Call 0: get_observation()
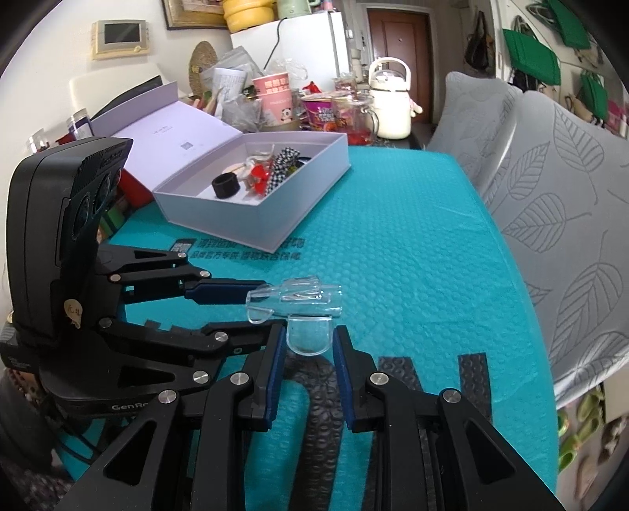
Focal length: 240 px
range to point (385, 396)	2.7 in
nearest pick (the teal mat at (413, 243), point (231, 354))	point (231, 354)
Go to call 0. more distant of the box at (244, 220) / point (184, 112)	point (184, 112)
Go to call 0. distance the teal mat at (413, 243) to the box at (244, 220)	6.7 in
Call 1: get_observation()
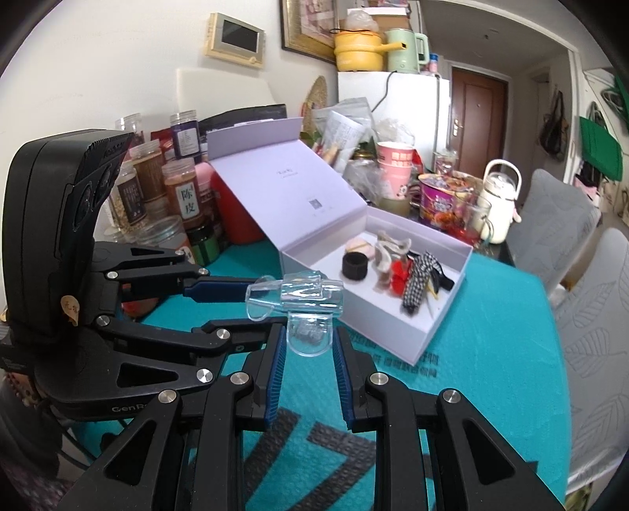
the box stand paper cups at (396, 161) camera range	18.6 in
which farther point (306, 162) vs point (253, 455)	point (306, 162)
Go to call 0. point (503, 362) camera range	5.0 in
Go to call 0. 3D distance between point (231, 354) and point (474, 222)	10.9 in
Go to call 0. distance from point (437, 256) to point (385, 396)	7.1 in
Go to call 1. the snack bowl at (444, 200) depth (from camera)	18.2 in
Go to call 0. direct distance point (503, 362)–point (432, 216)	7.0 in
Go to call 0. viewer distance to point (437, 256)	8.2 in
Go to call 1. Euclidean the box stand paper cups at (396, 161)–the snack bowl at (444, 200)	5.4 in
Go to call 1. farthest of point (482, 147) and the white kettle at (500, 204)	point (482, 147)
